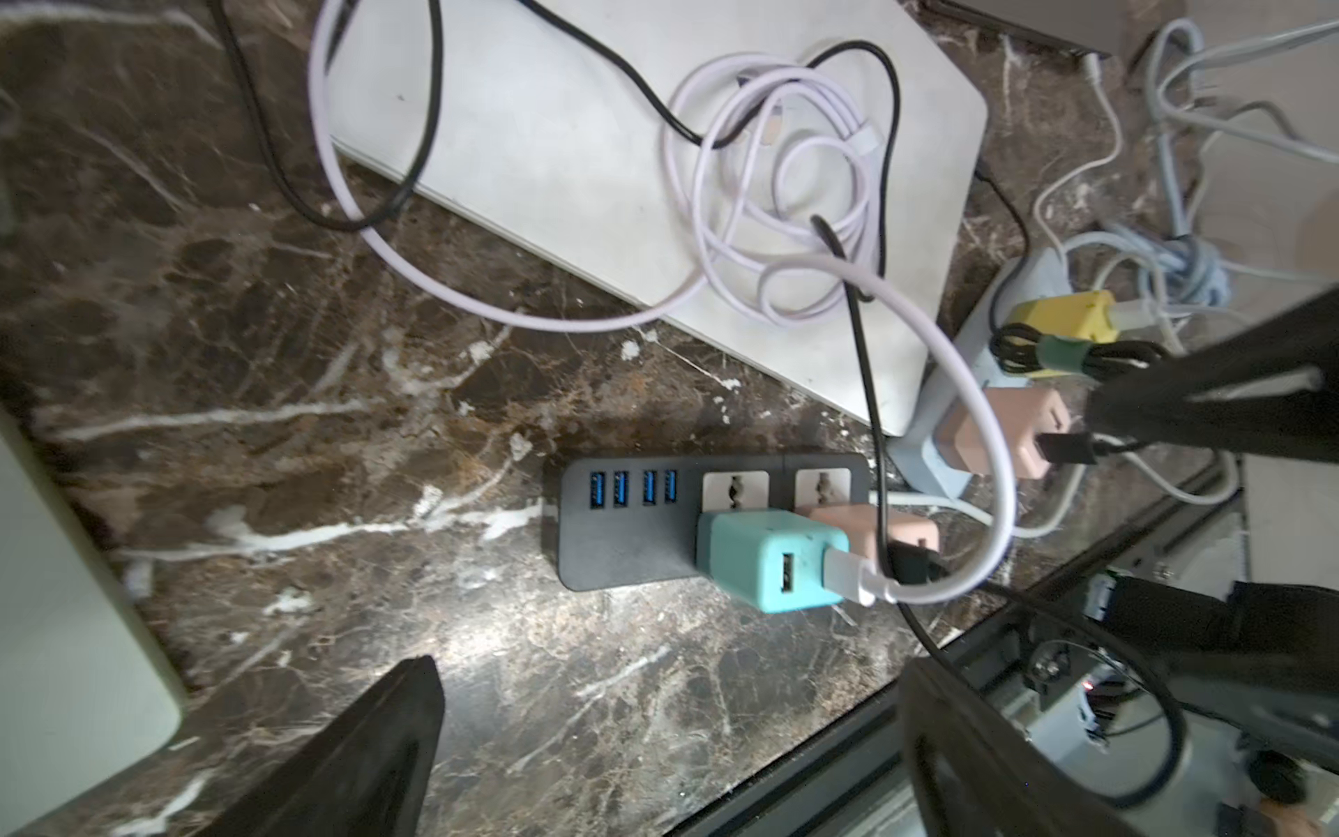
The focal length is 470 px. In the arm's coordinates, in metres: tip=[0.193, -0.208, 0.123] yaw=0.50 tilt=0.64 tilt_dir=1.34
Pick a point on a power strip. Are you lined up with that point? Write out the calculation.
Power strip: at (630, 501)
Where the gripper would land if lowered straight down: (553, 557)
Gap right in the image ≈ 0.029 m
Gap up in the image ≈ 0.020 m
Image right, in the arm's axes = (cos(yaw), sin(yaw)) = (cos(0.50), sin(0.50)) = (0.878, 0.479)
Image up, in the arm's axes = (-sin(yaw), cos(yaw)) = (-0.479, 0.878)
Move = gap right · image right + gap up · image up = 0.029 · (0.878, 0.479) + 0.020 · (-0.479, 0.878) = (0.016, 0.031) m
New position = tip + move = (0.193, -0.208) + (0.016, 0.031) = (0.209, -0.177) m
Distance to move = √(0.016² + 0.031²) = 0.035 m
Lined up (within 0.02 m)? 0.035 ≥ 0.02, so no
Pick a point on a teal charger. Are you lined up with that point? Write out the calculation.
Teal charger: at (760, 550)
Where the gripper would land if lowered straight down: (553, 557)
Gap right in the image ≈ 0.058 m
Gap up in the image ≈ 0.008 m
Image right, in the arm's axes = (cos(yaw), sin(yaw)) = (cos(0.50), sin(0.50)) = (0.878, 0.479)
Image up, in the arm's axes = (-sin(yaw), cos(yaw)) = (-0.479, 0.878)
Move = gap right · image right + gap up · image up = 0.058 · (0.878, 0.479) + 0.008 · (-0.479, 0.878) = (0.047, 0.035) m
New position = tip + move = (0.193, -0.208) + (0.047, 0.035) = (0.240, -0.173) m
Distance to move = √(0.047² + 0.035²) = 0.059 m
Lined up (within 0.02 m)? 0.059 ≥ 0.02, so no
